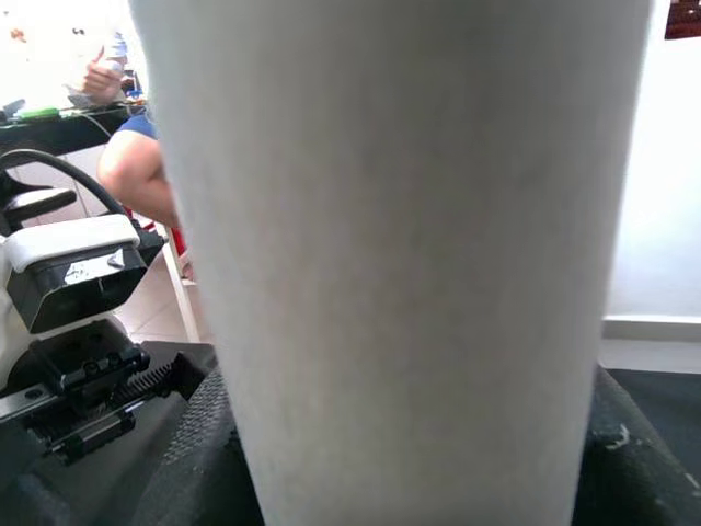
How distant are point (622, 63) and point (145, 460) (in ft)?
0.93

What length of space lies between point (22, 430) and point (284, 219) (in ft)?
0.70

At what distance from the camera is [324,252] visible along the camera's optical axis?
4.7cm

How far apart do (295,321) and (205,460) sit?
27 mm

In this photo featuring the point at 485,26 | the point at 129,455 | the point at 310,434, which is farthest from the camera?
the point at 129,455

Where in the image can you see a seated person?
(131, 164)

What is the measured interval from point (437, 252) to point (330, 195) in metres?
0.01

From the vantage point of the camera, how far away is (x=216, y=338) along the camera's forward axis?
0.198 feet

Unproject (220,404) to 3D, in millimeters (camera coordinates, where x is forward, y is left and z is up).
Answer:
(68, 21, -22)

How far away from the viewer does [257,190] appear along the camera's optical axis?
0.05 meters

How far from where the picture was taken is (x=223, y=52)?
0.138ft

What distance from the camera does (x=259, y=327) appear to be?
0.05m

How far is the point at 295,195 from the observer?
1.79 inches

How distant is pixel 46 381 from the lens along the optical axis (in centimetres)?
19.7

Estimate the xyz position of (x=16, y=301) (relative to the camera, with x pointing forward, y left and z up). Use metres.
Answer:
(0.184, 0.142, -0.016)

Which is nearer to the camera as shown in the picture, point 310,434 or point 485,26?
point 485,26

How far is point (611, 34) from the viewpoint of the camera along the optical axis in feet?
0.13

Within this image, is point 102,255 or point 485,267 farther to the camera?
point 102,255

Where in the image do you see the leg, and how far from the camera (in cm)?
[404, 263], 4.7 cm
